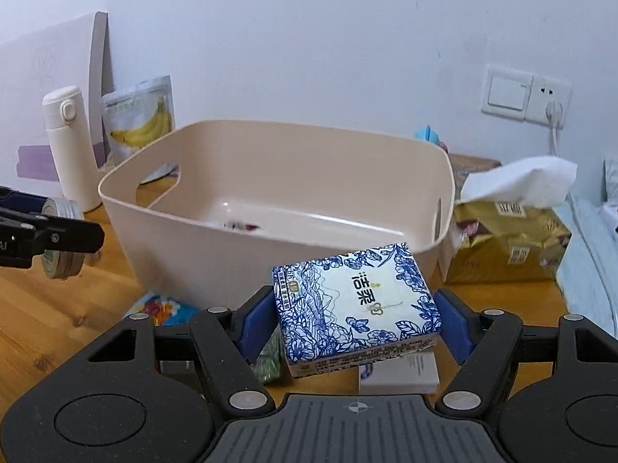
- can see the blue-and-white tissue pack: YES.
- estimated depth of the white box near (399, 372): 0.252 meters.
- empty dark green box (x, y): No empty dark green box in view.
